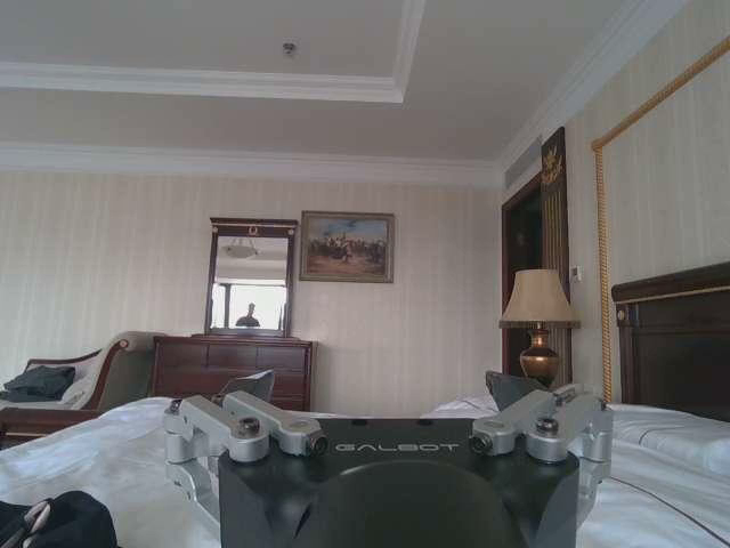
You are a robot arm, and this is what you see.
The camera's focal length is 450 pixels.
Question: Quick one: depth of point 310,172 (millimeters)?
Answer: 3931 mm

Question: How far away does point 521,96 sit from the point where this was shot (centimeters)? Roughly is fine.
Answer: 291 cm

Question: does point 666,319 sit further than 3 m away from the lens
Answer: no

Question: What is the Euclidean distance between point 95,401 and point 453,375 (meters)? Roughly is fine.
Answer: 2.66 m

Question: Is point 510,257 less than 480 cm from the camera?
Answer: yes

